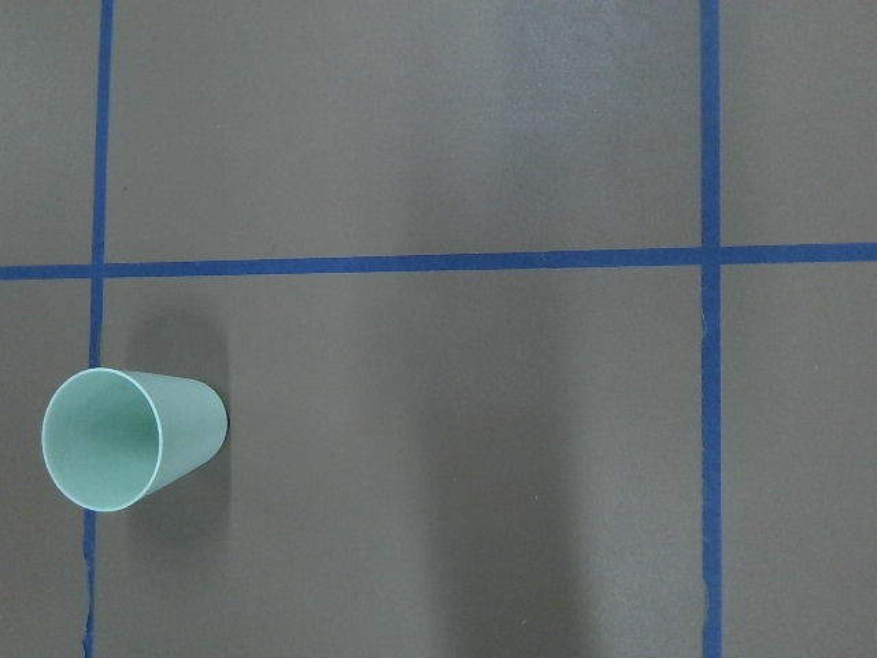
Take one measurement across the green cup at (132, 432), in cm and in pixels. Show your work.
Physical size ≈ 7.4 cm
Opposite edges: (97, 369), (162, 485)
Size in pixels = √((162 − 97)² + (485 − 369)²) = 133 px
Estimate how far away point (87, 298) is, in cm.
44.6
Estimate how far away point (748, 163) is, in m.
0.36
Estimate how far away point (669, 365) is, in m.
0.36
